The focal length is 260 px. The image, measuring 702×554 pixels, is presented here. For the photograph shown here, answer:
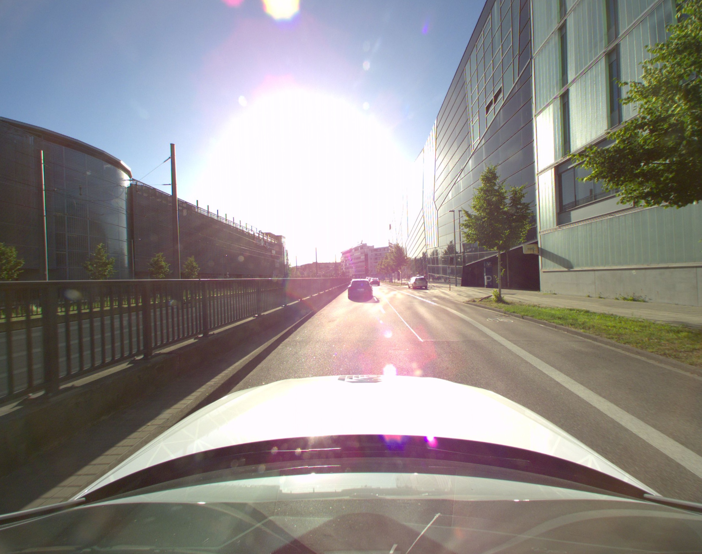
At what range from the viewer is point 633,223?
10829 mm

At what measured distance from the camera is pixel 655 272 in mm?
9993

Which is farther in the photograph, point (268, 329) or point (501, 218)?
point (501, 218)

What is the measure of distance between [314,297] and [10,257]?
34291 millimetres

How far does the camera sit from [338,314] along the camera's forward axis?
10.6m

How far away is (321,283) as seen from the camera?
60.0 ft

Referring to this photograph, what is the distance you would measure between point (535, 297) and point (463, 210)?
603 cm

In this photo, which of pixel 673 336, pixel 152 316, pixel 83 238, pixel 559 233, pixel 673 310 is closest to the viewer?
pixel 152 316

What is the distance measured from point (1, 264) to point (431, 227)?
4936 centimetres

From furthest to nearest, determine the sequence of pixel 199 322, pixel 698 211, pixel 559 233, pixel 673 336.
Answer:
pixel 559 233 → pixel 698 211 → pixel 673 336 → pixel 199 322

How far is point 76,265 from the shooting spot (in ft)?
138

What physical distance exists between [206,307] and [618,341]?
8268mm

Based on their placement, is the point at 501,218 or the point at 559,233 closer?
the point at 501,218

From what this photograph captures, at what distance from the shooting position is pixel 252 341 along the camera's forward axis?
5.62 metres

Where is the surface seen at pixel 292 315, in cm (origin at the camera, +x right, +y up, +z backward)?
(-233, -142, -957)

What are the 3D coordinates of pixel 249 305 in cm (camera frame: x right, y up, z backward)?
(-262, -73, -644)

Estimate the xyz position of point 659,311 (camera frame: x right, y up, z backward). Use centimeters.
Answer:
(933, -110, -807)

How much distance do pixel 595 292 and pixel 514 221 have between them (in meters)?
5.14

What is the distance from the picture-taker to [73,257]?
137 feet

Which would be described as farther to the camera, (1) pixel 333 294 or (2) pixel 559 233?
(1) pixel 333 294

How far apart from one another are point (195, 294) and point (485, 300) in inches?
551

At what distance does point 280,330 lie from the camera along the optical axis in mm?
6798

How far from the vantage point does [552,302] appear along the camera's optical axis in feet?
38.4
